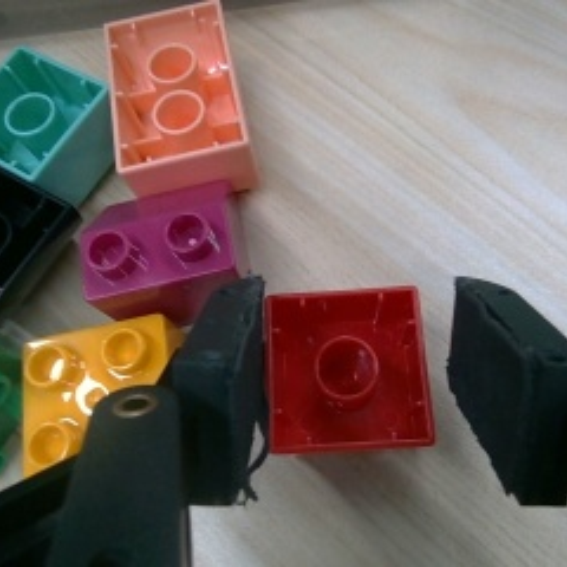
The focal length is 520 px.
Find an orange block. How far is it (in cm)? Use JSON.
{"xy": [183, 142], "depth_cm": 12.6}
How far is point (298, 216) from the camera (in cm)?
14.0
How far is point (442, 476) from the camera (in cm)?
11.5
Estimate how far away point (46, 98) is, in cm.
13.1
